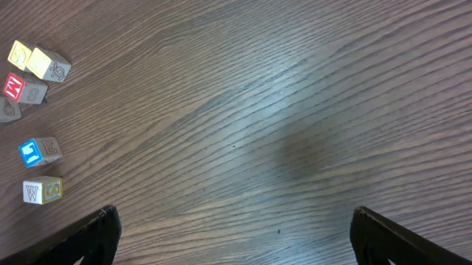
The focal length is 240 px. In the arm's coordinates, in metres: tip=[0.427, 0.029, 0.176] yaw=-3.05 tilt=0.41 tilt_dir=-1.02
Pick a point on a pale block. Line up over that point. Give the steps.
Pale block: pixel (48, 65)
Going straight down, the gripper lands at: (265, 152)
Error right in the image ≈ -0.271 m
Error up in the image ≈ 0.104 m
Image right, in the arm's axes = (cos(yaw), sin(yaw)) = (cos(-3.05), sin(-3.05)) = (-0.996, -0.091)
Image up, in the arm's axes = (-sin(yaw), cos(yaw)) = (0.091, -0.996)
Move = error right × image right + error up × image up = -0.271 × (-0.996, -0.091) + 0.104 × (0.091, -0.996) = (0.279, -0.079) m
Target = tip + move = (0.427, 0.029) + (0.279, -0.079) = (0.706, -0.050) m
Distance to move = √(0.279² + (-0.079)²) = 0.290 m
Lined up already (within 0.02 m)? 0.290 ≥ 0.02, so no
